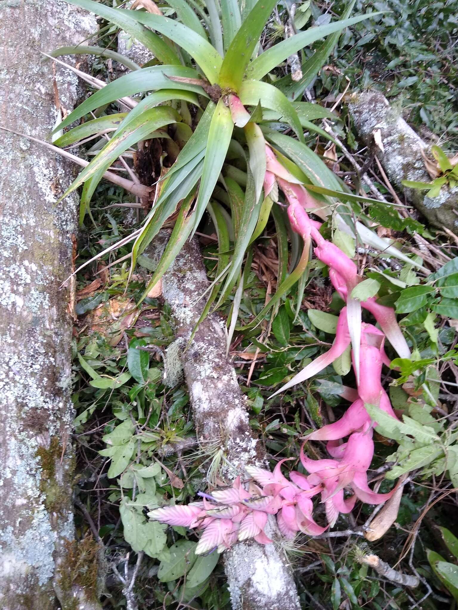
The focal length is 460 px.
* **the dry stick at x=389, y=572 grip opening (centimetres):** 1.7
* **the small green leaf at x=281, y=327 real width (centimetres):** 2.5
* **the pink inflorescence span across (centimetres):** 14.5
